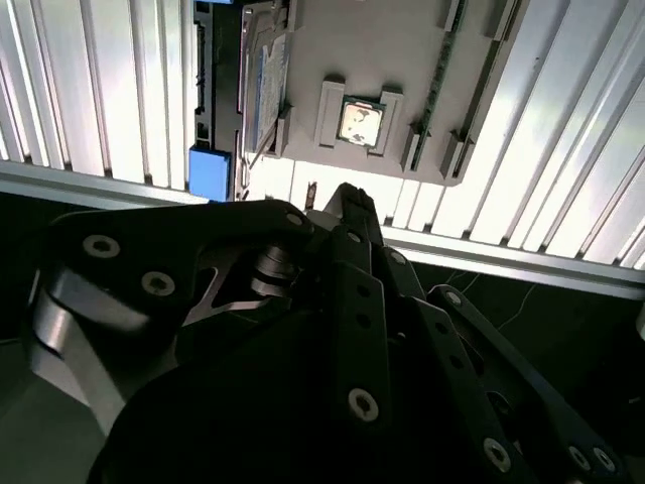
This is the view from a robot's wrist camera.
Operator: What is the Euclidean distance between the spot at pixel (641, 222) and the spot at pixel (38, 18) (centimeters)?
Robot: 56.2 centimeters
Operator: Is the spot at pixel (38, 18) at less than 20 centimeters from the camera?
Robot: no
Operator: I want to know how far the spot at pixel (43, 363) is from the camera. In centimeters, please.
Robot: 8.2 centimeters
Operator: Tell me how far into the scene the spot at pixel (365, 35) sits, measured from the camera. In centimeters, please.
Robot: 30.1 centimeters
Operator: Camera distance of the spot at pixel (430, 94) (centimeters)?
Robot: 31.4 centimeters
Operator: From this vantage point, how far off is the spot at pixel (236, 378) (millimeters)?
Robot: 68 millimeters
